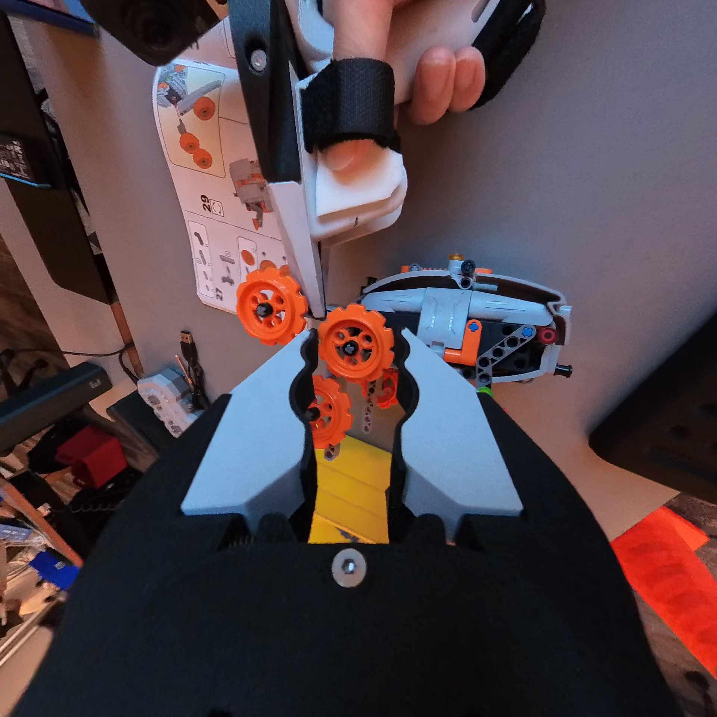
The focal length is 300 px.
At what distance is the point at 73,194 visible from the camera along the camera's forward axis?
12.04 inches

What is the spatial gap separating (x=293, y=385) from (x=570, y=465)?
0.271m

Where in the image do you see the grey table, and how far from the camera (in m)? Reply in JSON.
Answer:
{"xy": [601, 174], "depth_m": 0.160}

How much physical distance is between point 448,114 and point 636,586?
1.289 metres

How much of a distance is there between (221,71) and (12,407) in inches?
18.36

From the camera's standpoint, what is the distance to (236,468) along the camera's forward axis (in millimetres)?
71

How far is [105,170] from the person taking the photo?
271 mm

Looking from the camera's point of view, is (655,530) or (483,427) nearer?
(483,427)

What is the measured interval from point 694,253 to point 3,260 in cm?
269.1

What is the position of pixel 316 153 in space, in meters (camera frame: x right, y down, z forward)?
(-0.018, -0.090, 0.132)

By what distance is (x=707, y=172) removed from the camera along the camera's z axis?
14.6 cm

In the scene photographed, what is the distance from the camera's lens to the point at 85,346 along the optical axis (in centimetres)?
44.7

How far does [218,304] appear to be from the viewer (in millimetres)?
305

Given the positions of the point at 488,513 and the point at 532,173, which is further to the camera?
the point at 532,173

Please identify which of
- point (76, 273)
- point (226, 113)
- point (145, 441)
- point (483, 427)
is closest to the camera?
point (483, 427)

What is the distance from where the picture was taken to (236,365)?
348 mm

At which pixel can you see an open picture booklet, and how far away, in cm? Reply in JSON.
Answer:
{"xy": [217, 232], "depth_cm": 25.9}

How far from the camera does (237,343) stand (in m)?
0.328

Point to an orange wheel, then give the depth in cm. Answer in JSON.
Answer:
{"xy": [355, 345], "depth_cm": 14.8}

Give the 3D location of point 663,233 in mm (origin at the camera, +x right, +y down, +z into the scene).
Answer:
(165, -68, 163)
